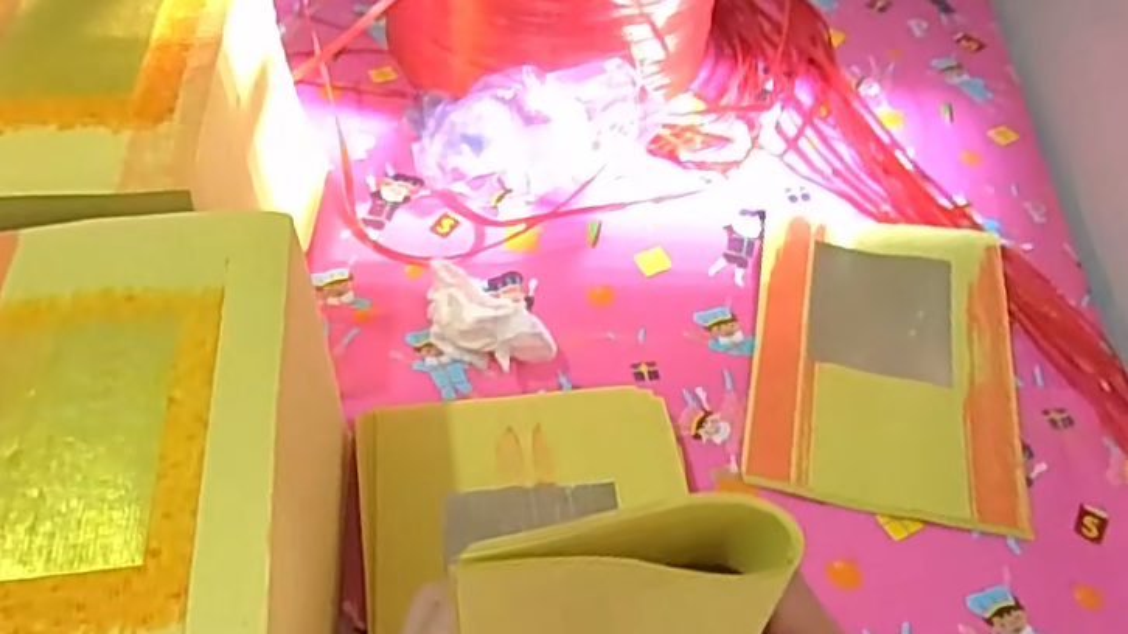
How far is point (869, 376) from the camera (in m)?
0.576
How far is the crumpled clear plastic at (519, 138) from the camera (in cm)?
66.6
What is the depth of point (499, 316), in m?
0.544
